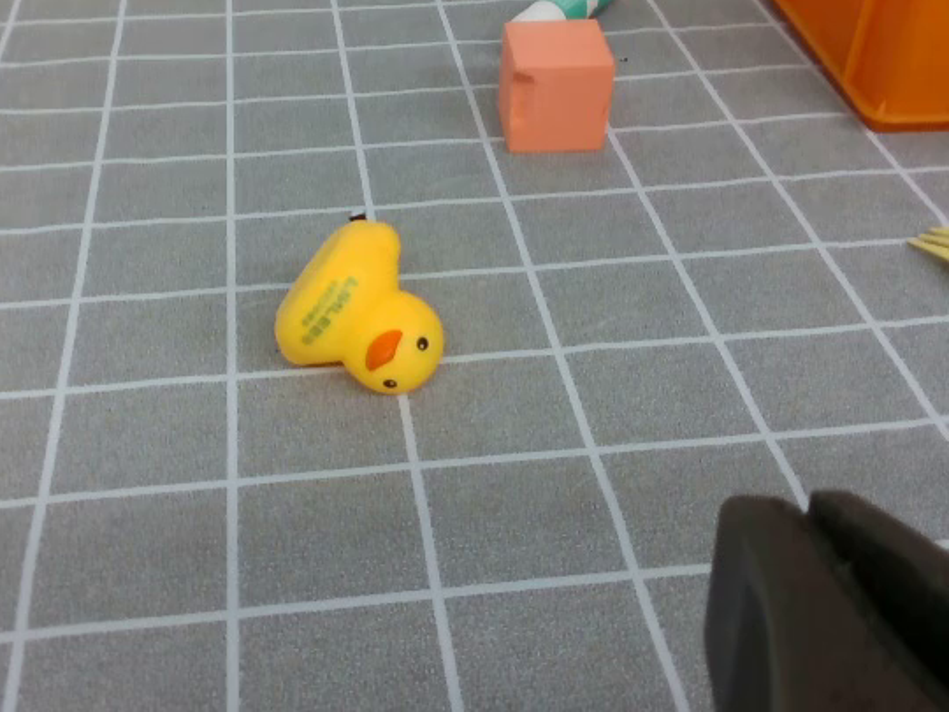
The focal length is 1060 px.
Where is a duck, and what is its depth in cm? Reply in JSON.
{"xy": [345, 312], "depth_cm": 29.7}
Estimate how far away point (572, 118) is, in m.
0.405
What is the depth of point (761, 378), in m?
0.319
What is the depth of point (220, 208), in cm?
38.7
